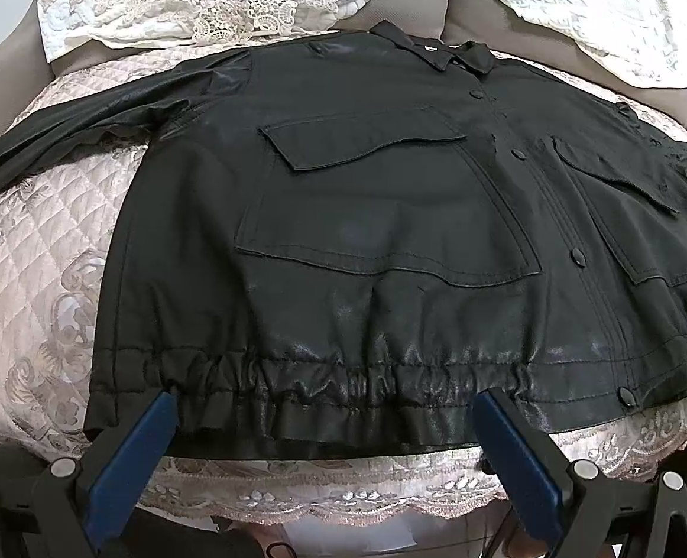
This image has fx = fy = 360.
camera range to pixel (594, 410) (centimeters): 15
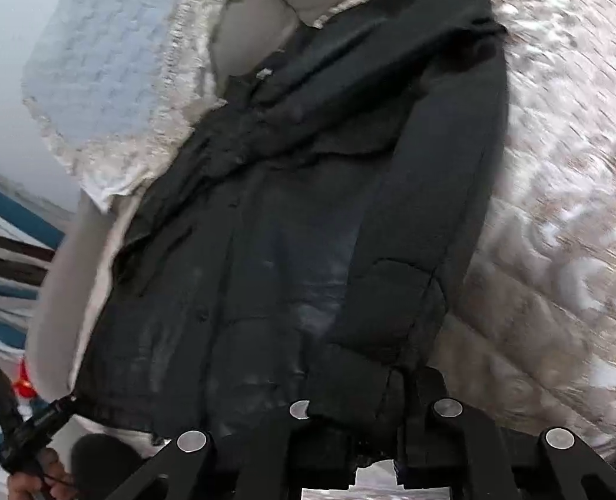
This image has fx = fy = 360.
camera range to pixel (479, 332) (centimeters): 13
